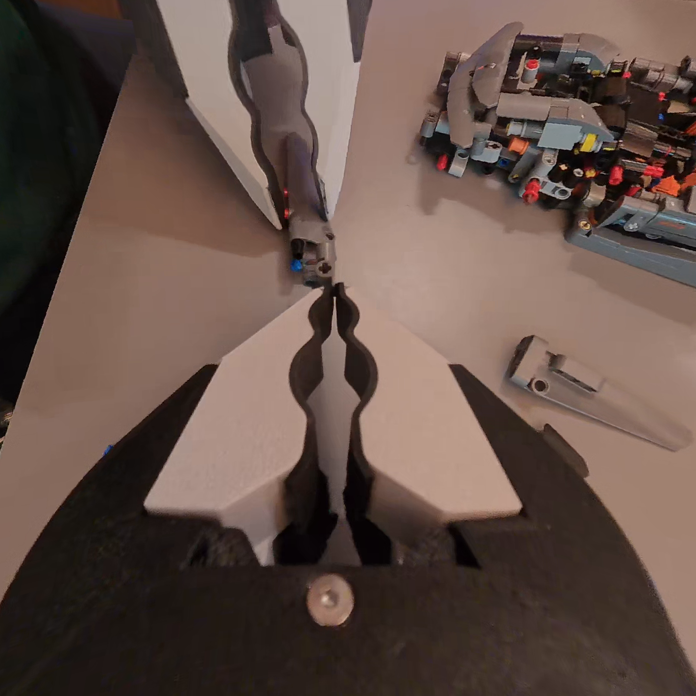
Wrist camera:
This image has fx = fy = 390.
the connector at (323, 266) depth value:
163 mm
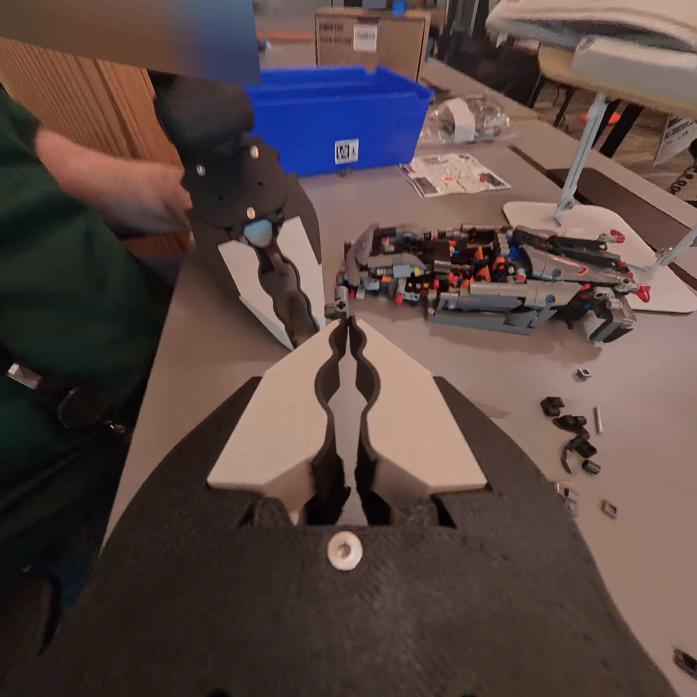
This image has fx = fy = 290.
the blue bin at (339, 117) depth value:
434 mm
